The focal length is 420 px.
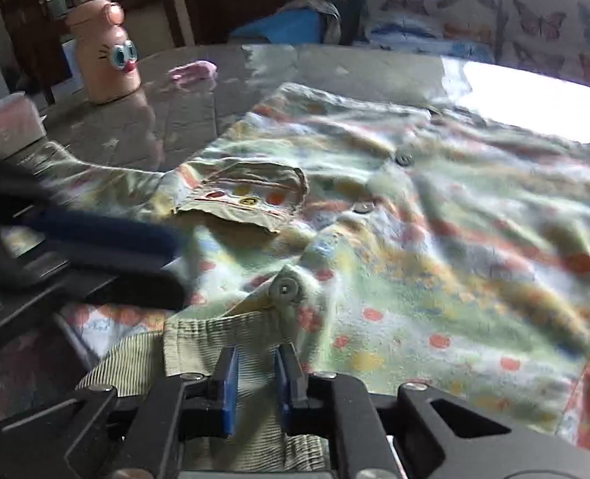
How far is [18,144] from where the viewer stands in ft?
1.47

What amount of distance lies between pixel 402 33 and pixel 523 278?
1.62 m

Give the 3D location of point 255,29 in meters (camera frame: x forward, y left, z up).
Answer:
(1.389, 0.130, 0.776)

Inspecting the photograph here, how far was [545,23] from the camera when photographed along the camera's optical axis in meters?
1.22

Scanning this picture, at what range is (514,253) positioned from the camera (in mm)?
210

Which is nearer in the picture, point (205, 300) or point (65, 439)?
point (65, 439)

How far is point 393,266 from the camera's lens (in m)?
0.22

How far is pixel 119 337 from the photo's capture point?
0.19 m

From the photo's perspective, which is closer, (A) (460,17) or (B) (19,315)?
(B) (19,315)

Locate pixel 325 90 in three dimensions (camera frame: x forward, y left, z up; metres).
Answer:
(0.435, -0.036, 0.164)

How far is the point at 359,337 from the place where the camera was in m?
0.18

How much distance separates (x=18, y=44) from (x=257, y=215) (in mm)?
4872

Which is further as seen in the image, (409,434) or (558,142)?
(558,142)

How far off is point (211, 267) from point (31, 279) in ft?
0.42

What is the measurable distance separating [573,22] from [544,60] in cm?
21.7

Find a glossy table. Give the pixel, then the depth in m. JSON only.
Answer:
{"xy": [198, 95], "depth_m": 0.478}

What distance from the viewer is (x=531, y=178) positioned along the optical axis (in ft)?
0.88

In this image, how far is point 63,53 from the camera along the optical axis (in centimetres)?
332.1
